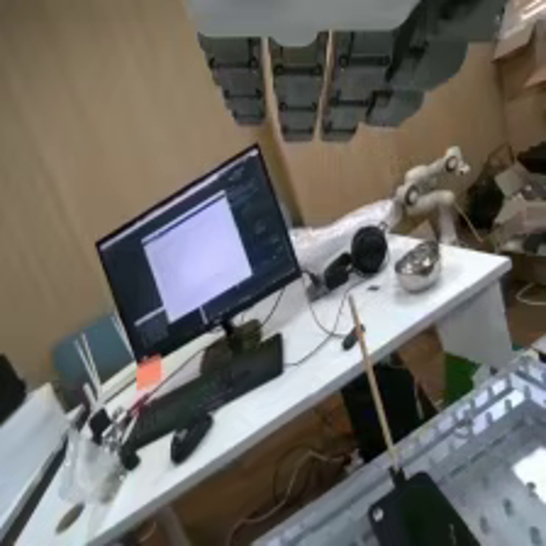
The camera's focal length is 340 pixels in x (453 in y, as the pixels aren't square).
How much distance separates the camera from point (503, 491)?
Roughly 0.326m

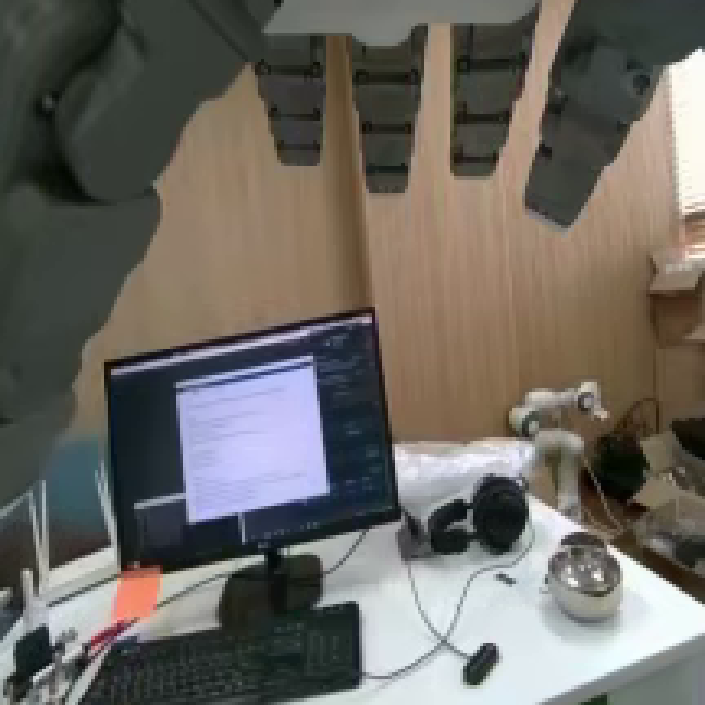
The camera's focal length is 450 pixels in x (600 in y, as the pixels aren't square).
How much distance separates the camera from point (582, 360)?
Roughly 2.981m

